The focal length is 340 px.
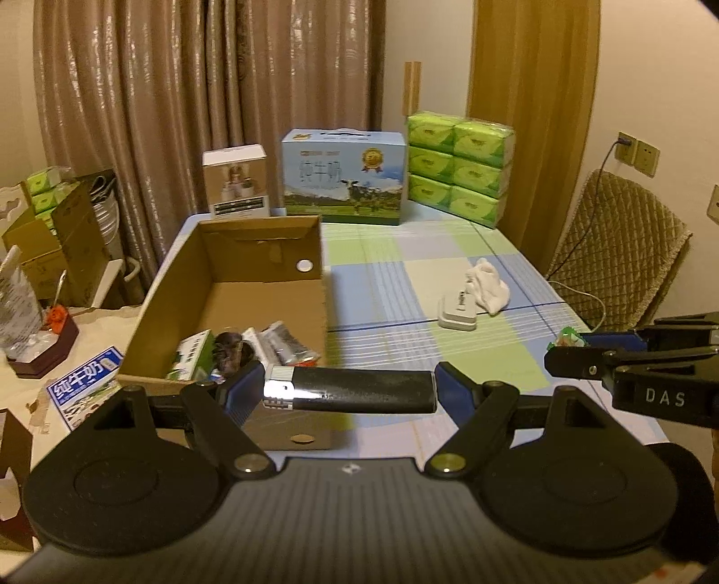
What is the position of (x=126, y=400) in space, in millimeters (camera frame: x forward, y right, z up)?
(78, -66, -34)

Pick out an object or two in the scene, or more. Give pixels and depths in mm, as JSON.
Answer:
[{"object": "blue milk carton box", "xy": [344, 178], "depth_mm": 730}, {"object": "white charger", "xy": [457, 311], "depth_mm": 515}, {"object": "open cardboard box", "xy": [180, 270], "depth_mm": 447}, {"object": "white crumpled cloth", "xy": [490, 288], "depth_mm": 555}, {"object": "quilted chair", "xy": [620, 252], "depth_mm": 755}, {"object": "small white box", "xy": [236, 182], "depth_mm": 655}]

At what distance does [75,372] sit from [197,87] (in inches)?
50.23

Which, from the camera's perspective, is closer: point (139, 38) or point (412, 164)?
point (412, 164)

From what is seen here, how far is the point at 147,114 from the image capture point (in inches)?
48.49

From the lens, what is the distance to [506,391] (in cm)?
9.3

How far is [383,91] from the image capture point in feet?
4.566

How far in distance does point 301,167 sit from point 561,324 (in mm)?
631

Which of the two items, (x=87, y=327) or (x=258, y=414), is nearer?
(x=258, y=414)

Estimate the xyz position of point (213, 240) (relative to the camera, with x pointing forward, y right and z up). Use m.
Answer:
(0.545, -0.237, 0.078)

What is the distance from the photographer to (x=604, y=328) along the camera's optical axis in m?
0.814

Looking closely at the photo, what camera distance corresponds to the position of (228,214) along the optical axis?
69.0 cm

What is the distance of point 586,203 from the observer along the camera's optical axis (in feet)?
2.859

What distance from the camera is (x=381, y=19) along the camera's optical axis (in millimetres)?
1195

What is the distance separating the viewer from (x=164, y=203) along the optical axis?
1529 millimetres

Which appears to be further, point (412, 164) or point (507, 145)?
point (412, 164)

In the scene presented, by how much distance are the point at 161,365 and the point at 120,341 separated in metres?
0.615

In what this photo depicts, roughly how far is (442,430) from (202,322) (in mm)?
398
